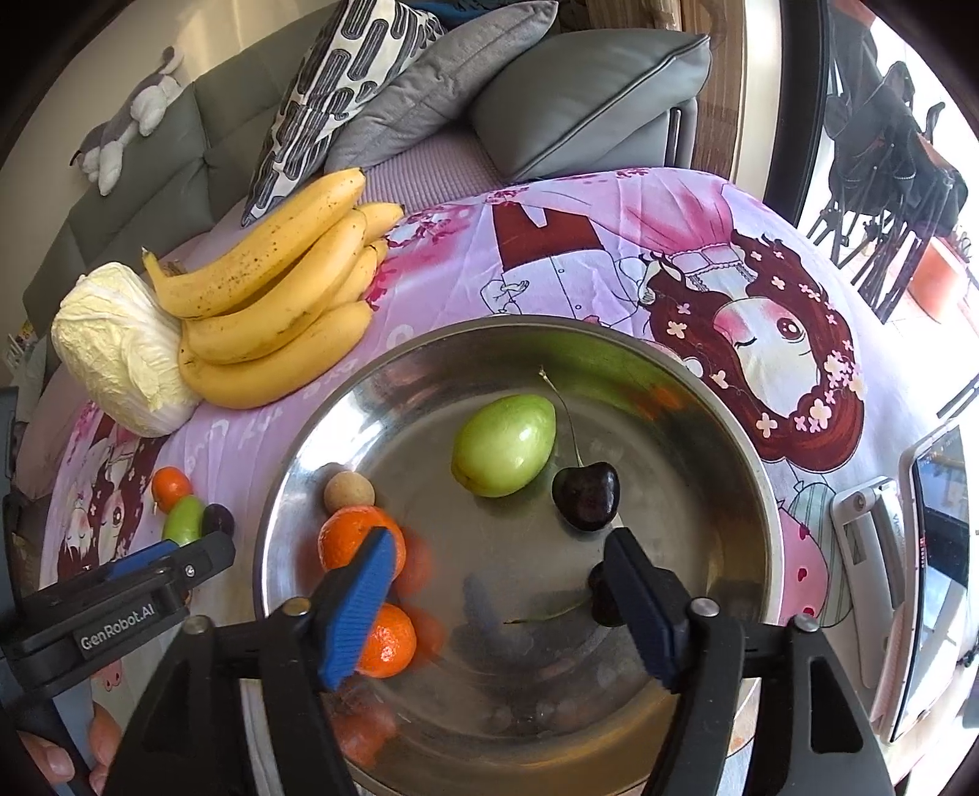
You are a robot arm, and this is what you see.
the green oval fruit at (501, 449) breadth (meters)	0.04
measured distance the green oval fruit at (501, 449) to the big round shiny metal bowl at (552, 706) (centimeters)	12
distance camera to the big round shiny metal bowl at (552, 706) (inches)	5
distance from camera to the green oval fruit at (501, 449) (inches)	6
